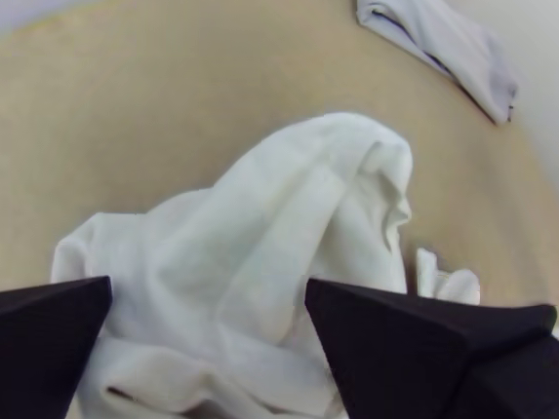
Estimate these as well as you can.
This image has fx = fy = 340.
[request] Please verify whether the lens is less than 6.4 centimeters from the point at (371, 185).
[reply] No.
[request] Please verify whether the lens is less than 30 centimeters from the point at (397, 162).
[reply] Yes.
[request] Please verify whether the lens is less than 9.1 centimeters from the point at (318, 145).
[reply] No.
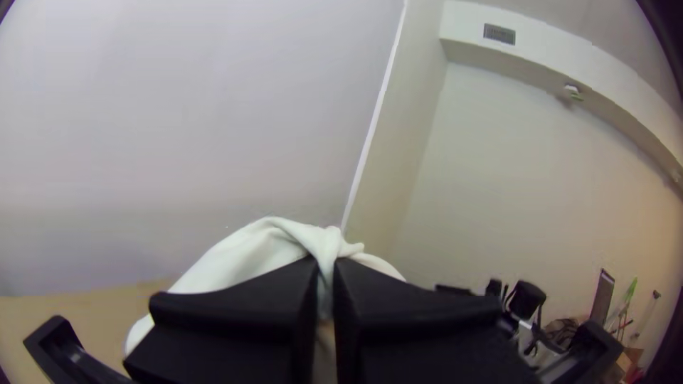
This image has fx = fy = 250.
[request] Please verify whether the lens is less than 2 centimeters from the point at (404, 294).
[reply] No.
[request] Please verify whether the lens is less than 100 centimeters from the point at (238, 92).
[reply] Yes.
[request] Please verify whether the lens is less than 98 centimeters from the point at (294, 161).
[reply] Yes.
